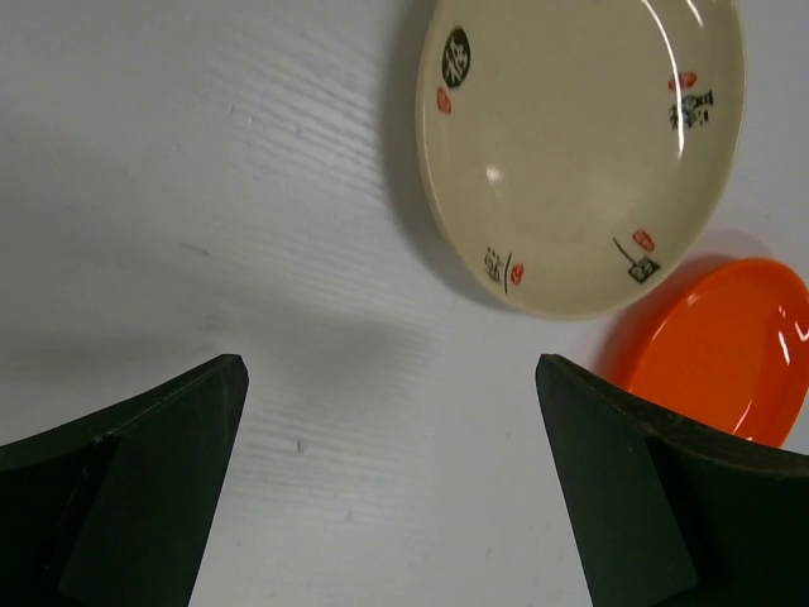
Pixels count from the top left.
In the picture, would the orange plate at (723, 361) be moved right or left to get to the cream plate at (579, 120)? left
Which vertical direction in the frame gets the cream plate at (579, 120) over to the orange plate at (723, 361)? down
